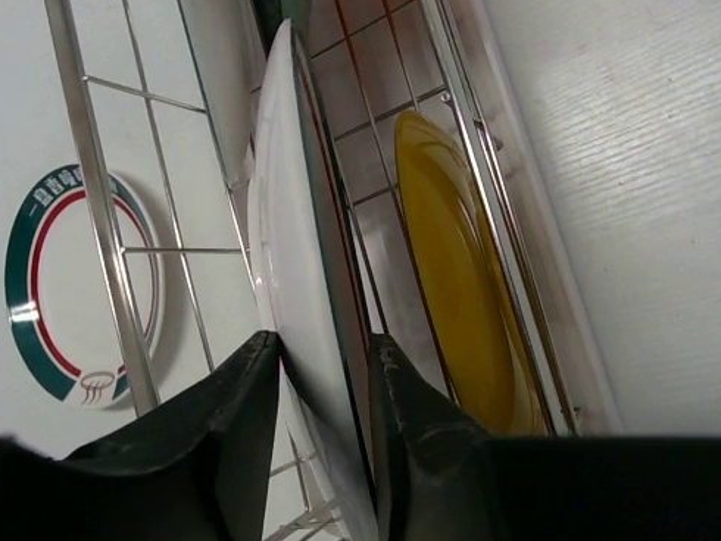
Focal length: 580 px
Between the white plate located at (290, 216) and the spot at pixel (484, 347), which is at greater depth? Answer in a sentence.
In this photo, of the white plate located at (290, 216) and the spot at pixel (484, 347), the more distant one is the spot at pixel (484, 347).

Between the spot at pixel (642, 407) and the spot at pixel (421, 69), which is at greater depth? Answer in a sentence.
In this photo, of the spot at pixel (642, 407) and the spot at pixel (421, 69), the more distant one is the spot at pixel (421, 69).

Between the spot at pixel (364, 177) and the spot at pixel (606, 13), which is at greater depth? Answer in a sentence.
In this photo, of the spot at pixel (364, 177) and the spot at pixel (606, 13), the more distant one is the spot at pixel (364, 177).

